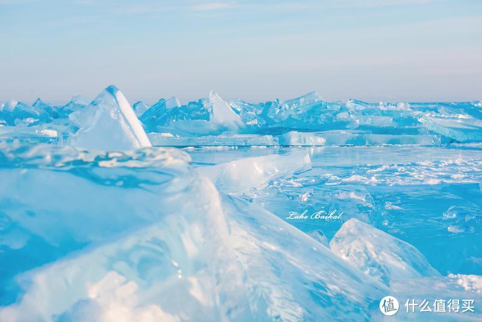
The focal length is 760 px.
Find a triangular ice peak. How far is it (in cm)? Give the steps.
Pixel: (109, 124)
Edges: (70, 117), (143, 129)
Size in pixels = √((143 - 70)² + (129 - 117)²) = 74 px
True size ≈ 45.0 cm
Distance from the camera = focal length × true size / size in pixels = 760 × 45.0 / 74 = 462.2 cm
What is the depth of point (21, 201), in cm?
309.7
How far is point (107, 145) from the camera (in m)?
4.42
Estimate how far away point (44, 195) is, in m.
3.11
